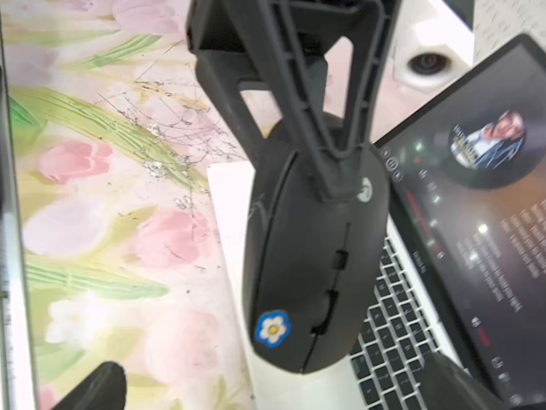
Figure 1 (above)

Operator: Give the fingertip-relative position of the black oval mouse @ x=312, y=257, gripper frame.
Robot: Right 1 centimetre; up 2 centimetres; forward 3 centimetres
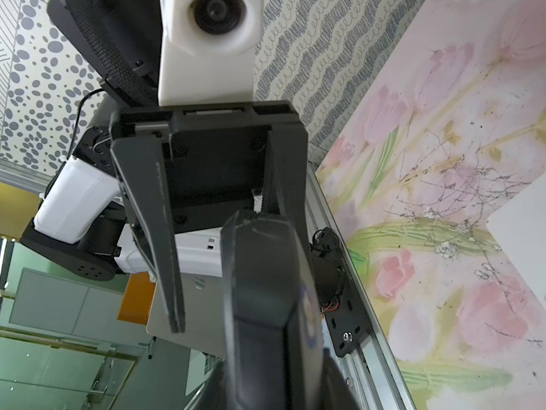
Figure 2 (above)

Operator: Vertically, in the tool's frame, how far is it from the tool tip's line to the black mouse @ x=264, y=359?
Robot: Up 3 centimetres
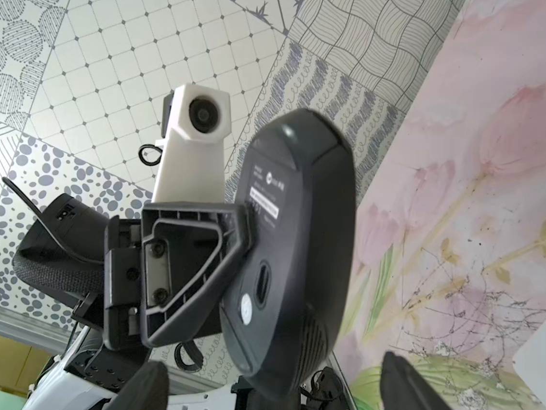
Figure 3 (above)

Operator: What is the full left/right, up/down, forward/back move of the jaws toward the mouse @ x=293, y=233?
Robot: Right 1 centimetre; up 3 centimetres; forward 2 centimetres
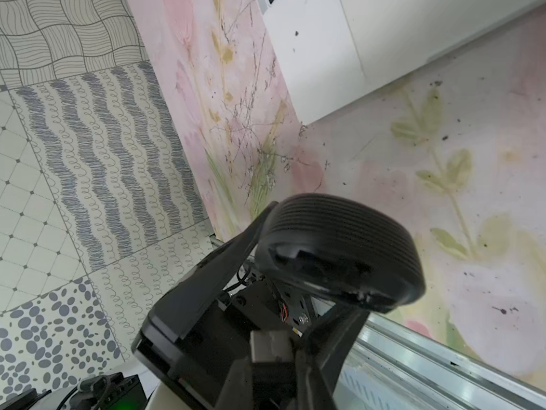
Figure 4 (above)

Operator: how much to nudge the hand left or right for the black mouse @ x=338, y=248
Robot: Right 2 centimetres
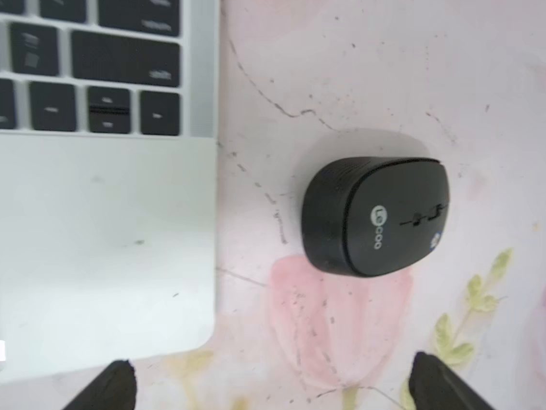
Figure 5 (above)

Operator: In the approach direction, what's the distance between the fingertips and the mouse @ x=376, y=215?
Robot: 8 centimetres
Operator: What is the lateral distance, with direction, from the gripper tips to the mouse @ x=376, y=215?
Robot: Right 5 centimetres
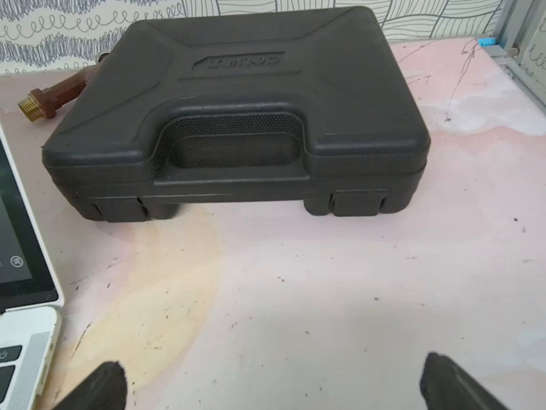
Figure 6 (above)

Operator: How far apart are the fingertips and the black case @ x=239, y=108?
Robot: 15 centimetres
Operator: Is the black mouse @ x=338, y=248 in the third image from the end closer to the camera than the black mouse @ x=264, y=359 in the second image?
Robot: No
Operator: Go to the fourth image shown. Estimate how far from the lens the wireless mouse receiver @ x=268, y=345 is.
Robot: 9 centimetres
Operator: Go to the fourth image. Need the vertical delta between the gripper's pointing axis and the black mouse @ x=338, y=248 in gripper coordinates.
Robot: Up 3 centimetres
